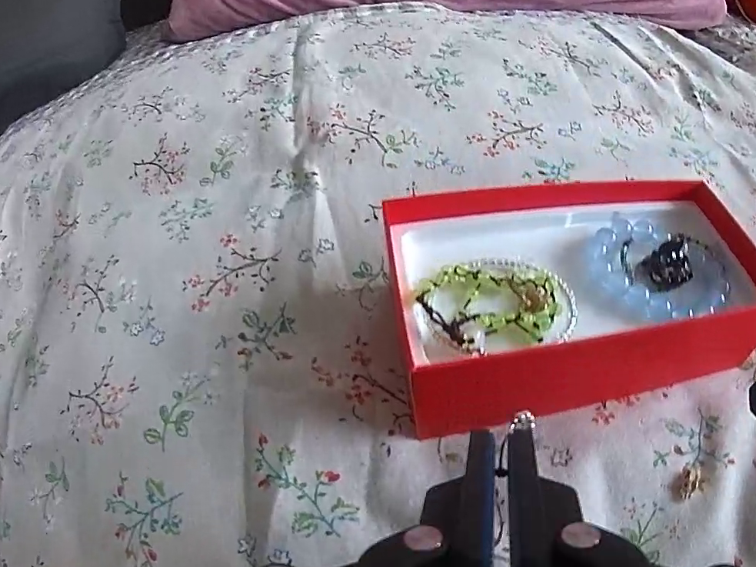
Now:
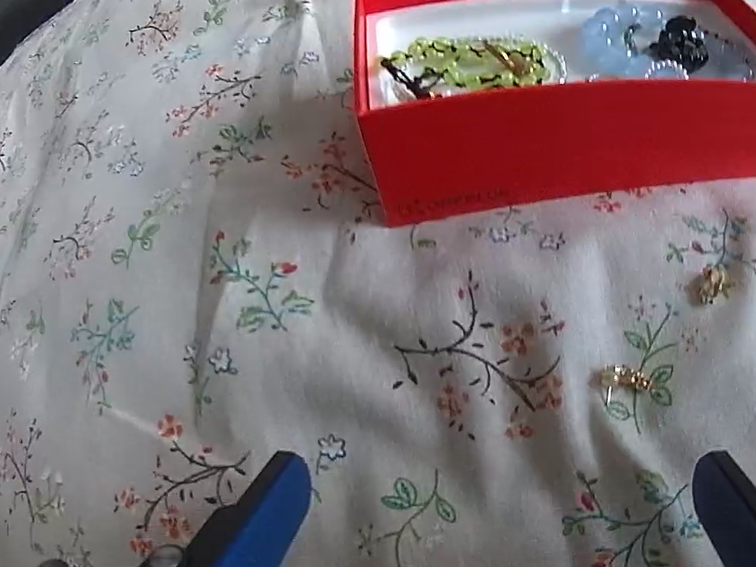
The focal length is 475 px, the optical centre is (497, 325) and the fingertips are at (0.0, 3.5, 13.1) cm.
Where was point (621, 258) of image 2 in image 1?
[617, 468]
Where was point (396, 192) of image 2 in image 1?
[432, 419]
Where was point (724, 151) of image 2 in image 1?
[701, 358]
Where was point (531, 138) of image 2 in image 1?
[548, 378]
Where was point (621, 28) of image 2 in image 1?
[618, 247]
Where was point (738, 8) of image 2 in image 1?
[717, 210]
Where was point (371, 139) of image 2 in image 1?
[418, 387]
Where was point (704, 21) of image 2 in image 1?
[687, 227]
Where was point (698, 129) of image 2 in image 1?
[682, 351]
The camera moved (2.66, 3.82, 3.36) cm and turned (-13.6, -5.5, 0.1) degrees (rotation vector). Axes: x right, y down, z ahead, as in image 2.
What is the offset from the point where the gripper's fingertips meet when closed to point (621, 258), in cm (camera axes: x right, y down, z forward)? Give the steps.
Match in image 1: (617, 468)
Lens distortion: too large to triangulate
Depth ≈ 16.2 cm
Right of the camera = (x − centre x) × depth / focal length = (621 − 497) × 16.2 / 475 = 4.2 cm
Down from the camera = (y − centre y) × depth / focal length = (258 − 325) × 16.2 / 475 = -2.3 cm
Offset = (right, down, depth) − fingertips = (4.2, -2.3, 16.2) − (0.0, 3.5, 13.1) = (4.2, -5.8, 3.1) cm
Would the fingertips close on that exact spot? no
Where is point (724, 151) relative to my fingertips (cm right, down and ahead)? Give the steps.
Match in image 1: (701, 358)
Lens distortion: too large to triangulate
Depth ≈ 16.7 cm
Right of the camera ≈ 9.2 cm
Down from the camera ≈ -7.0 cm
Offset = (right, down, depth) − fingertips = (9.2, -7.0, 16.7) − (0.0, 3.5, 13.1) = (9.2, -10.5, 3.6) cm
Would the fingertips close on that exact spot? no
